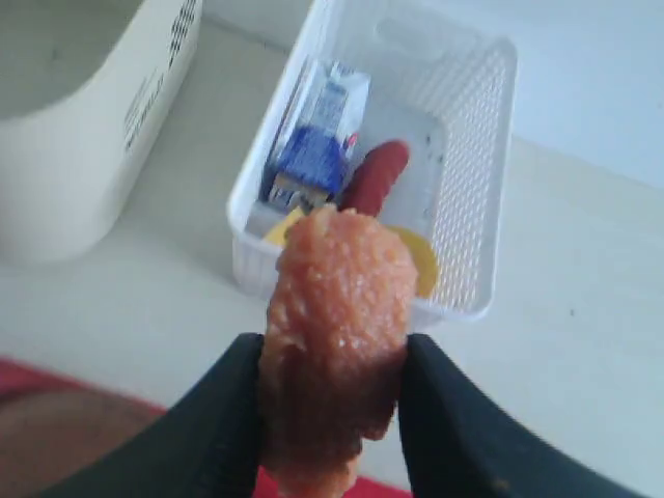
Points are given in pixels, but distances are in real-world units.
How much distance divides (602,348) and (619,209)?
135mm

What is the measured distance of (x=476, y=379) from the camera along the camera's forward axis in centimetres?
34.2

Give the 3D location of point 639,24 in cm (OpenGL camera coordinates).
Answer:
(20.5, 13.5, -34.2)

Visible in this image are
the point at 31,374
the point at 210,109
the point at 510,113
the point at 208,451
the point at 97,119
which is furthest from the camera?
the point at 210,109

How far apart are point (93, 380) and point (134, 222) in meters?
0.099

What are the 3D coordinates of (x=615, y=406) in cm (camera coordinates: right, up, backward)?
(19.8, -12.3, -35.7)

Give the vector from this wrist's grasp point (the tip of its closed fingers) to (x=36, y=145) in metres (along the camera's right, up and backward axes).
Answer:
(-0.116, 0.066, -0.082)

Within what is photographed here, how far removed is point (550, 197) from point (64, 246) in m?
0.364

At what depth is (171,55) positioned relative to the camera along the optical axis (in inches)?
12.41

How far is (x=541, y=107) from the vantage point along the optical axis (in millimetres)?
418

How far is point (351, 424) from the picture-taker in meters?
0.102

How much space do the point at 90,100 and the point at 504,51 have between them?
28.0 centimetres

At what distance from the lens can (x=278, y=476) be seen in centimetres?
10.7

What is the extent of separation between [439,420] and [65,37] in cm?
39.5

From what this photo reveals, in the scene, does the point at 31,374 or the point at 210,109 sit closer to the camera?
the point at 31,374

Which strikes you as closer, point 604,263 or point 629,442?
point 629,442

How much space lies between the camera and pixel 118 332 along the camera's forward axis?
11.93 inches

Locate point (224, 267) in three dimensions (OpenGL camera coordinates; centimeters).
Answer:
(-6.9, -2.5, -33.6)

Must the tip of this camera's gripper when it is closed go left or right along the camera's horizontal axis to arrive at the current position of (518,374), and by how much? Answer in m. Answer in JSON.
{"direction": "right", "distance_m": 0.127}

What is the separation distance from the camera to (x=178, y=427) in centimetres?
7.7

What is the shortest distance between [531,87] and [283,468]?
1.242ft

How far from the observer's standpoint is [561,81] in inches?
15.47

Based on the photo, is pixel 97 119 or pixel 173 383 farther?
pixel 173 383

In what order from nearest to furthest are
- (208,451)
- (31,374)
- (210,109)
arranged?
(208,451) → (31,374) → (210,109)

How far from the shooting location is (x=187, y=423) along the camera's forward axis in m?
0.079

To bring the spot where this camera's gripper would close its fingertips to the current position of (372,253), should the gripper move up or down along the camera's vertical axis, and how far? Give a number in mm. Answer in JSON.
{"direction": "up", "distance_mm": 28}

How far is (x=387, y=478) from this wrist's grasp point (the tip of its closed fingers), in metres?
0.217
